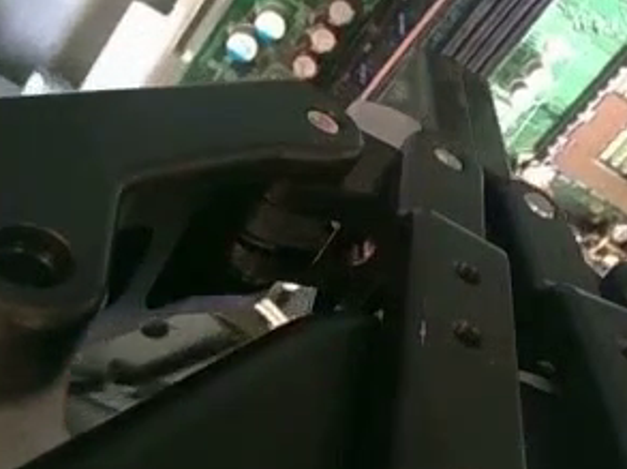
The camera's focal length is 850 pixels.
The difference in camera distance, the spot at <35, 86> minus the spot at <330, 442>, is 15.4 centimetres.
In terms of distance to the camera, between the spot at <285, 425> and the spot at <499, 191> the larger belongs to the spot at <499, 191>.
From the look of it, the spot at <536, 266> is 10.6 centimetres from the camera.
The spot at <227, 215> lies at roughly 10.2 centimetres from the camera.
The photo places the spot at <538, 198> at a depth of 12.3 centimetres.
The segment joining the spot at <35, 86> and the spot at <538, 198> has a length of 15.5 centimetres.
